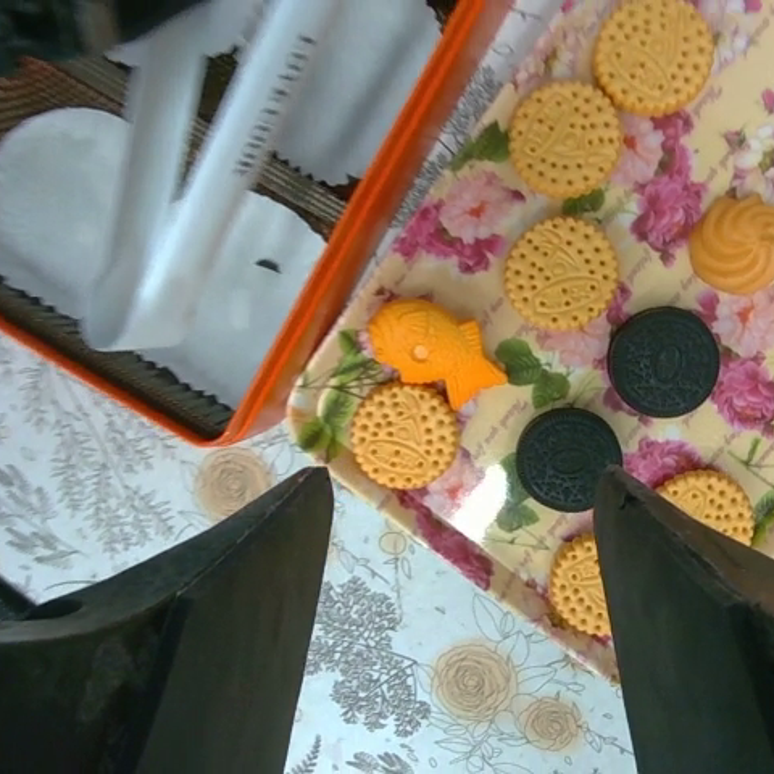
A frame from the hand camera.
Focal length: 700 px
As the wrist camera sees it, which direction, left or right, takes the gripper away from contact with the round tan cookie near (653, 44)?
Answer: Left
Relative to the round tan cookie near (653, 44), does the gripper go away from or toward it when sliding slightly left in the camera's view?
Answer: Away from
